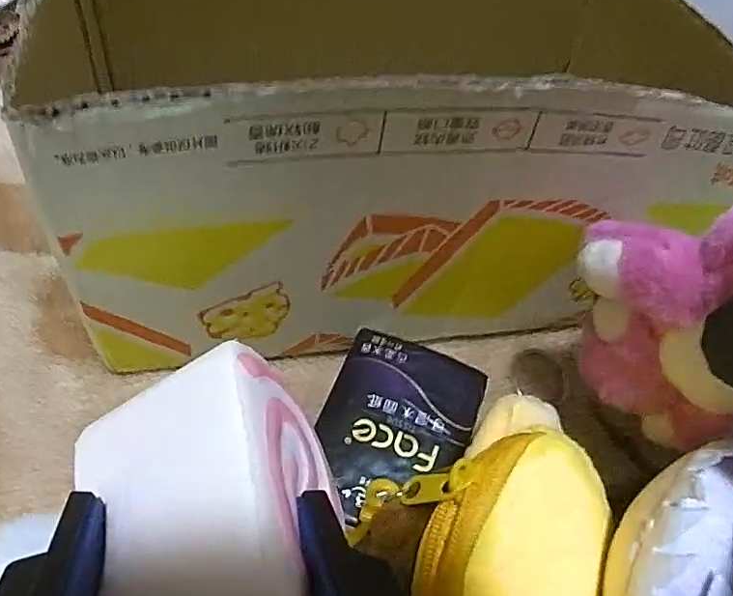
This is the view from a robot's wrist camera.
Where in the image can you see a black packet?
column 401, row 421

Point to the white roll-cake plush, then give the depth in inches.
column 198, row 440, 4.0 inches

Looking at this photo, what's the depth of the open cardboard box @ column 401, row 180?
about 5.7 inches

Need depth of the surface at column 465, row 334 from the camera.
about 8.4 inches

